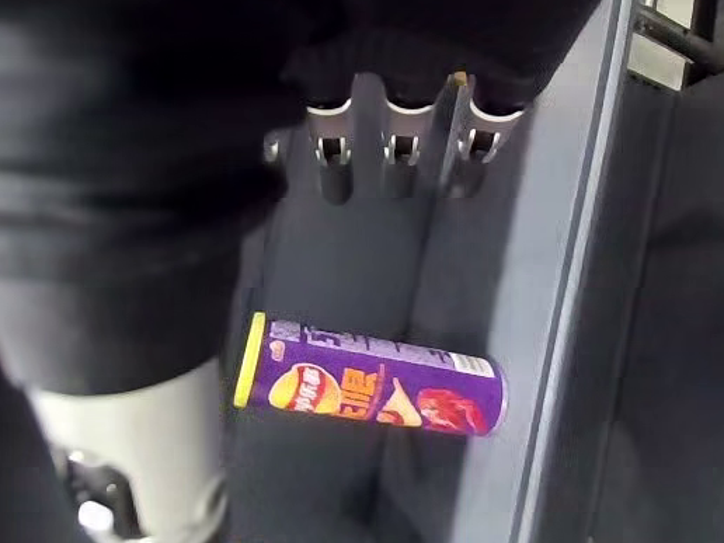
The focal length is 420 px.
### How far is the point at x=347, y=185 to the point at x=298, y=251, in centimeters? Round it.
Roughly 25 centimeters.

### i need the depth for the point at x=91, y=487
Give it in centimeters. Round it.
Roughly 6 centimeters.

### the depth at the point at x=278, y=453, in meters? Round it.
Roughly 0.41 meters.

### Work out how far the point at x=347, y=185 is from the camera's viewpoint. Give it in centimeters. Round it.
Roughly 18 centimeters.

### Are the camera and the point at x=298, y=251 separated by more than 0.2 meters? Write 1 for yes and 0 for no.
1

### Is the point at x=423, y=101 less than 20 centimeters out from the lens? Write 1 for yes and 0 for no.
1

